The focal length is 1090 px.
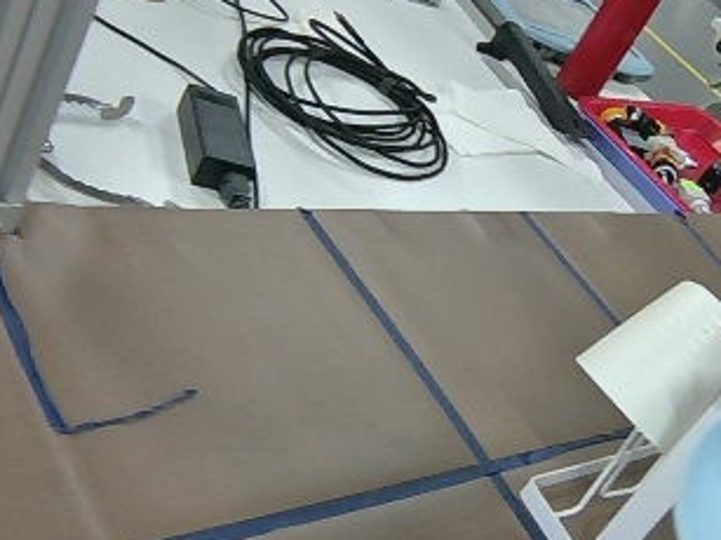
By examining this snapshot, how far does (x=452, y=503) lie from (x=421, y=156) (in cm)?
53.7

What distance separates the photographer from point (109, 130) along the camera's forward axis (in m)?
0.895

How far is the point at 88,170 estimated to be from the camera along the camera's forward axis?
0.843 metres

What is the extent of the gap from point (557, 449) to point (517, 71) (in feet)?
2.516

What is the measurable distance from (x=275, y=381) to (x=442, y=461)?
110mm

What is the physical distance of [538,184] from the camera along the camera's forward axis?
46.46 inches

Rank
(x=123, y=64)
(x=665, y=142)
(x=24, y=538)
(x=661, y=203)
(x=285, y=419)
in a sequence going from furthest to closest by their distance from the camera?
(x=665, y=142), (x=661, y=203), (x=123, y=64), (x=285, y=419), (x=24, y=538)

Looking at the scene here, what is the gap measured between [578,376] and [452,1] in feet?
2.726

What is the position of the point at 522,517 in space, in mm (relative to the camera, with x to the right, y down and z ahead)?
(96, 148, 647)

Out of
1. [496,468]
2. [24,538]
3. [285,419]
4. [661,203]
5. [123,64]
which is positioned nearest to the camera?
[24,538]

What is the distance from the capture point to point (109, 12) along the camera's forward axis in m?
1.036

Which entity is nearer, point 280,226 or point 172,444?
point 172,444

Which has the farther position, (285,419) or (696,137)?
(696,137)

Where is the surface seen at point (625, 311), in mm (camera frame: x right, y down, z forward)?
(221, 35, 891)

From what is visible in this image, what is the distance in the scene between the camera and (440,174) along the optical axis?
1095 millimetres

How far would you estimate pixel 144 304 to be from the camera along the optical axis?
2.114 feet

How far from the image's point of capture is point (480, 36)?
144.1 centimetres

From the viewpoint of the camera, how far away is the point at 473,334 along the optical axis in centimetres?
76.9

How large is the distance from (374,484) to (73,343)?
6.95 inches

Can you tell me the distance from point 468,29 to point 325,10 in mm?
247

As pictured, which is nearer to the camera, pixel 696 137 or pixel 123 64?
pixel 123 64

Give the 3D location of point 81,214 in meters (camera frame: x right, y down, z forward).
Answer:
(-0.164, -0.033, 0.679)

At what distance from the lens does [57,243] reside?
2.130 ft
